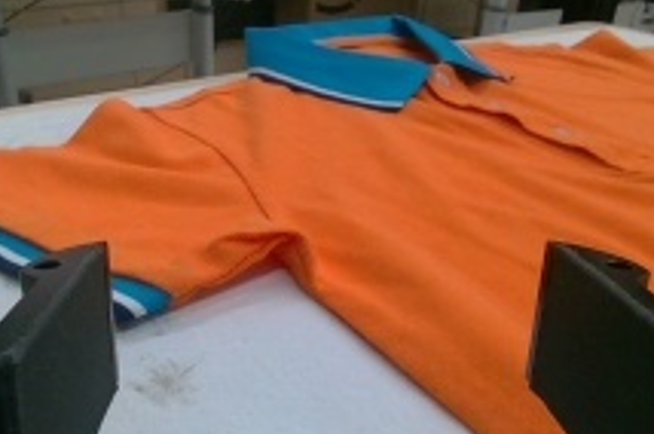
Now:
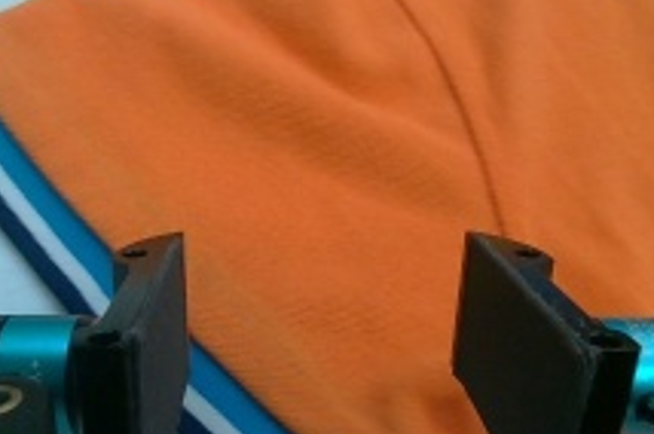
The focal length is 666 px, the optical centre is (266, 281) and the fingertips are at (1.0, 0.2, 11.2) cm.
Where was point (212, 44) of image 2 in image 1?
[79, 162]
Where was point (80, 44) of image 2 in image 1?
[3, 170]
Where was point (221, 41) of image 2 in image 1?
[85, 162]
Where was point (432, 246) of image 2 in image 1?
[214, 217]
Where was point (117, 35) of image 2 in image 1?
[24, 165]
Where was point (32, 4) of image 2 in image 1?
out of view
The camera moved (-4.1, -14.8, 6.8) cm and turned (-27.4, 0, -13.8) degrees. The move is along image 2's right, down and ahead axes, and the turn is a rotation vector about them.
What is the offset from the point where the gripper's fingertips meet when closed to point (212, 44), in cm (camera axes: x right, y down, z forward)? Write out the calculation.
Same point in image 1: (79, 162)
Lens distortion: small
Without the rotation = (79, 162) rotated by (27.4, 0, 13.8) degrees = (118, -286)
Parallax in y = -286 − 44 = -330 px
Pixels from centre = -286 − 281 = -567 px
Depth = (focal length × move down − pixels from centre × move ahead) / parallax = (666 × (-14.8) − (-567) × 6.8) / (-330) = (-9856.8 − (-3855.6)) / (-330) = -6001.2 / (-330) = 18.2 cm
Right of the camera = (x − centre x) × depth / focal length = (212 − 266) × 18.2 / 666 = -1.5 cm
Down from the camera = (y − centre y) × depth / focal length = (44 − 281) × 18.2 / 666 = -6.5 cm
From the fingertips = (right, down, depth) − fingertips = (-1.5, -6.5, 18.2) − (1.0, 0.2, 11.2) = (-2.5, -6.7, 7.0) cm
Between the fingers? no
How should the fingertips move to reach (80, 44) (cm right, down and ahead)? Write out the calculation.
Same point in image 1: (3, 170)
Lens distortion: small
Without the rotation = (3, 170) rotated by (27.4, 0, 13.8) degrees = (22, -300)
Parallax in y = -300 − 44 = -344 px
Pixels from centre = -300 − 281 = -581 px
Depth = (focal length × move down − pixels from centre × move ahead) / parallax = (666 × (-14.8) − (-581) × 6.8) / (-344) = (-9856.8 − (-3950.8)) / (-344) = -5906 / (-344) = 17.2 cm
Right of the camera = (x − centre x) × depth / focal length = (80 − 266) × 17.2 / 666 = -4.8 cm
Down from the camera = (y − centre y) × depth / focal length = (44 − 281) × 17.2 / 666 = -6.1 cm
From the fingertips = (right, down, depth) − fingertips = (-4.8, -6.1, 17.2) − (1.0, 0.2, 11.2) = (-5.8, -6.3, 6.0) cm
Between the fingers? no
